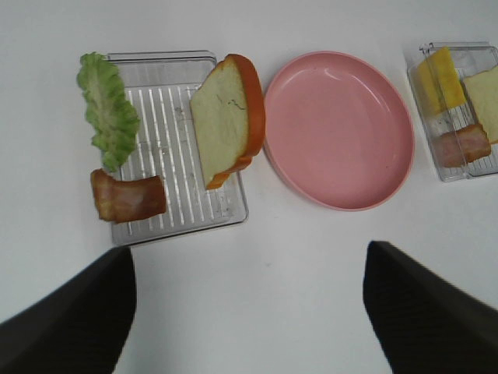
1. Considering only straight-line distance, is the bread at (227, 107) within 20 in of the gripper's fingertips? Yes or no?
yes
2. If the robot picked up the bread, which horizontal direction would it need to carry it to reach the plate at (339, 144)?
right
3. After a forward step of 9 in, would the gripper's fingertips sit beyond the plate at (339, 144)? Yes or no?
no
